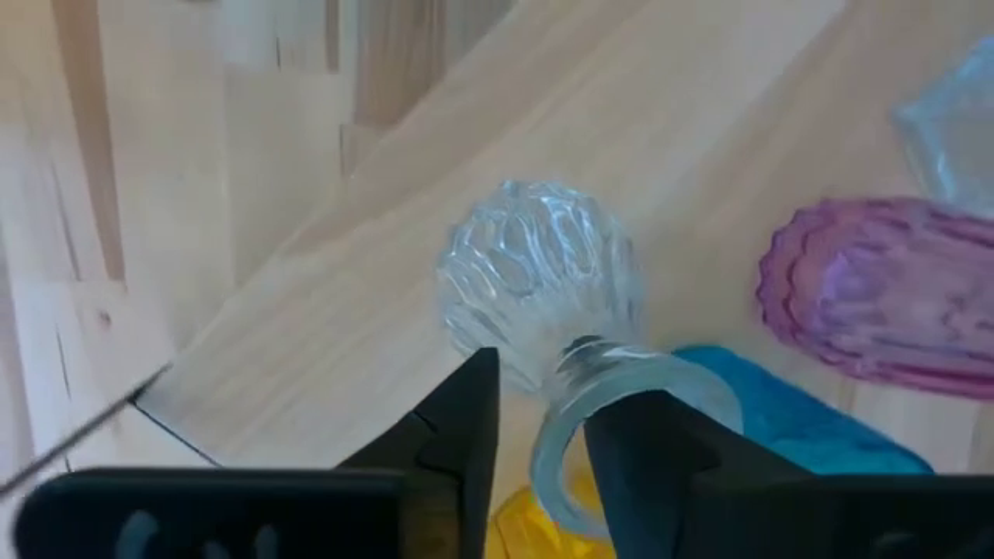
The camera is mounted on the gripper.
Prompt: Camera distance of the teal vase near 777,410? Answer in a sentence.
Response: The teal vase near 777,410 lies at roughly 6.1 inches from the camera.

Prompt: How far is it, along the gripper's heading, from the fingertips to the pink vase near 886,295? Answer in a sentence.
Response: The axial distance from the jaws to the pink vase near 886,295 is 2.1 inches.

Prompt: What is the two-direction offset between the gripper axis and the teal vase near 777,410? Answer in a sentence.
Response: Pointing the fingers straight at the teal vase near 777,410 calls for a shift of 3.0 inches right and 1.3 inches down.

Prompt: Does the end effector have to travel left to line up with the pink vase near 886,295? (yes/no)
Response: no

